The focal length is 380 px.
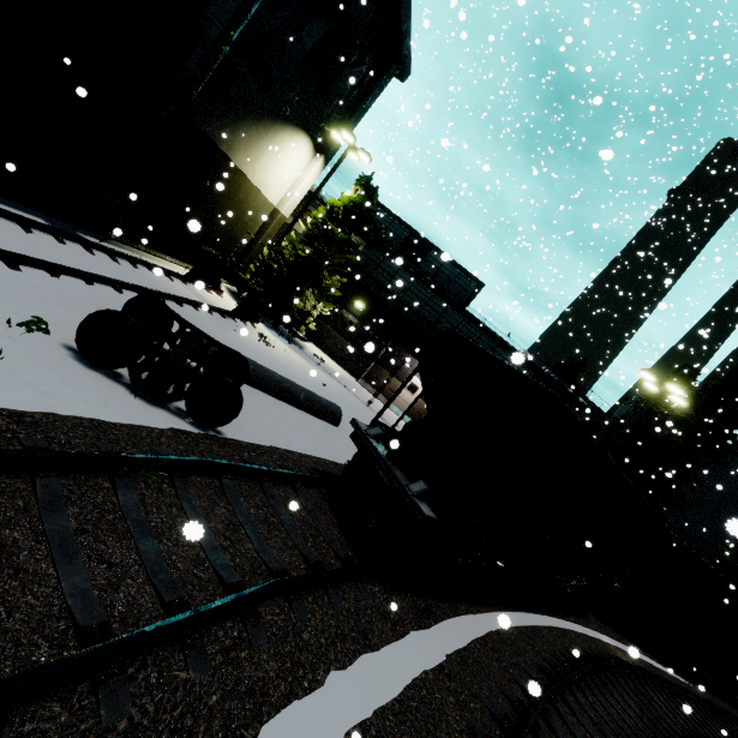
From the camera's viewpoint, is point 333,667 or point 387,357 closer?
point 333,667

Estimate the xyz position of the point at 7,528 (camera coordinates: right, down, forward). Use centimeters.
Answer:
(-316, 139, 335)

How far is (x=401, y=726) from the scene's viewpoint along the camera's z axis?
455 cm

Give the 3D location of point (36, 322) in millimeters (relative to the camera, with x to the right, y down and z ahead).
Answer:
(-5244, -745, 6014)

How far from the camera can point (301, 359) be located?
18.5 m

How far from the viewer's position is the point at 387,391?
26.6 metres

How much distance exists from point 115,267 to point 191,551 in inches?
382

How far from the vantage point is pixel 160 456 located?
506cm

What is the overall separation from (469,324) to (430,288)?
3.34 m

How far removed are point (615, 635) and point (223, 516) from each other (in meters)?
17.2

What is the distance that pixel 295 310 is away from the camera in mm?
21541

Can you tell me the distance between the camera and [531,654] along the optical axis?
841 cm

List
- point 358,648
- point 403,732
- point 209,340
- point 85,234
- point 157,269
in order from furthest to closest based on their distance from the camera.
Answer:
point 85,234
point 209,340
point 157,269
point 358,648
point 403,732

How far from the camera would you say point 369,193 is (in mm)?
20711

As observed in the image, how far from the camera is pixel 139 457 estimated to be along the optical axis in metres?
4.78

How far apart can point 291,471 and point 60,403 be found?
12.1ft

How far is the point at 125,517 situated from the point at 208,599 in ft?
4.18

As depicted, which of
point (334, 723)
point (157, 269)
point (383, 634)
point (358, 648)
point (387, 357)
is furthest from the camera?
point (387, 357)

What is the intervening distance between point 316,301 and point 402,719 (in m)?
19.4

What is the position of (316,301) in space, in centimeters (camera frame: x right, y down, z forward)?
(-305, -388, 2193)

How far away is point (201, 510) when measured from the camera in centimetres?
515

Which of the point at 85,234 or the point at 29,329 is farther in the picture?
the point at 85,234

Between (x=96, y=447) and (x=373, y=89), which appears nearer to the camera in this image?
(x=96, y=447)
